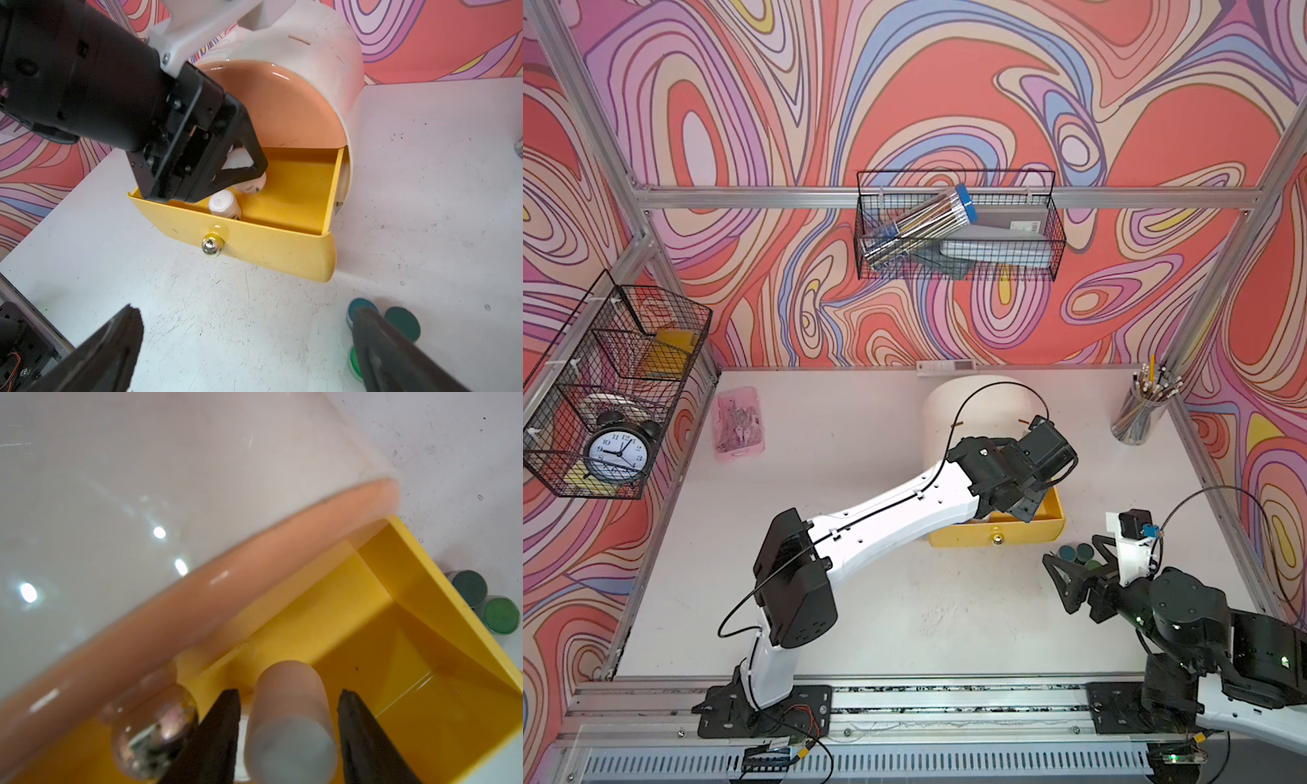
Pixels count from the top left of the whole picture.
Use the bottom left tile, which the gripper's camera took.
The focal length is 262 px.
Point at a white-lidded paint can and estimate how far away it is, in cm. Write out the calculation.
Location: (289, 749)
Opposite edges: (248, 728), (333, 728)
Span in pixels = 333 - 248 = 85 px
Actual span: about 2.7 cm
Distance = focal length * actual span / span in pixels = 262 * 2.7 / 85 = 8.3 cm
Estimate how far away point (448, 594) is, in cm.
11.0
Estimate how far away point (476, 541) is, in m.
0.28
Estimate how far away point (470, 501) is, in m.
0.28
